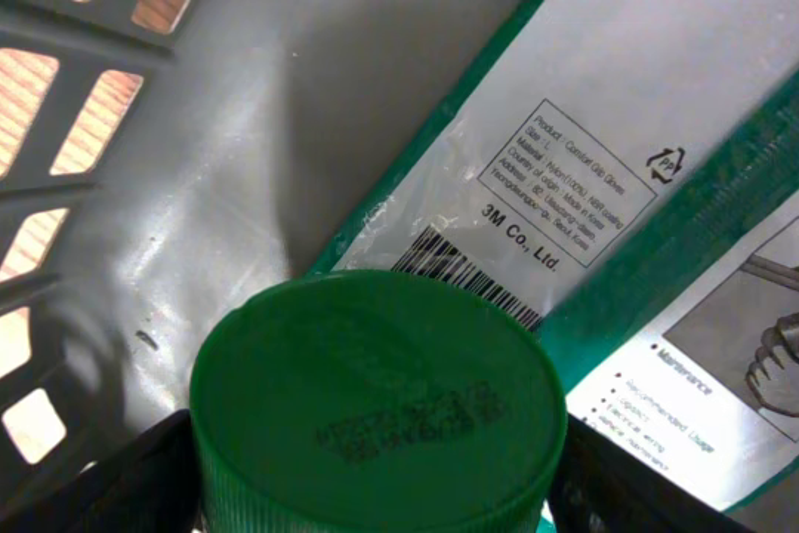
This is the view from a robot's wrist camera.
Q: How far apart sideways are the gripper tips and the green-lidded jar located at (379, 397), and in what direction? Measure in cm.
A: 0.3 right
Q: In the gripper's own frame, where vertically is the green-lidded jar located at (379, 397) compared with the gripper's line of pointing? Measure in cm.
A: 1.8 up
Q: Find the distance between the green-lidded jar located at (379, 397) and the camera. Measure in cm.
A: 8.0
